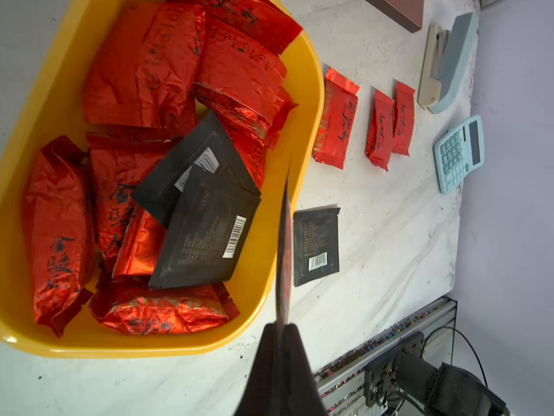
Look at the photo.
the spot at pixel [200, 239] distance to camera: 168 millimeters
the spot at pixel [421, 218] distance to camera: 476 millimeters
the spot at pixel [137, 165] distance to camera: 150 millimeters
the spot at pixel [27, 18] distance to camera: 149 millimeters
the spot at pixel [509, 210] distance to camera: 538 millimeters
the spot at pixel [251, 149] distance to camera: 216 millimeters
